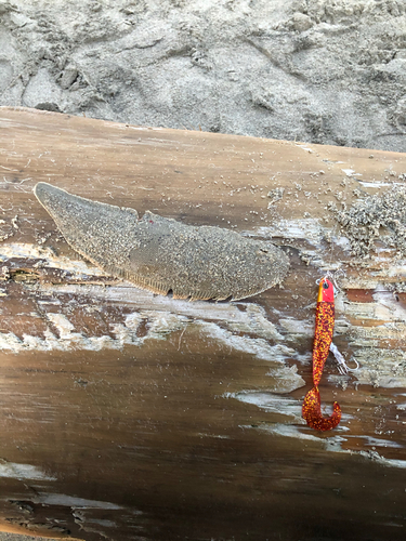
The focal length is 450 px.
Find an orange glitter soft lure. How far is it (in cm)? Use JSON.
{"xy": [321, 360], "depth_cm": 30.7}
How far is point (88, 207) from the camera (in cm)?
32.1
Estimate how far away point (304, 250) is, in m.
0.319
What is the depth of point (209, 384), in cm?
31.4
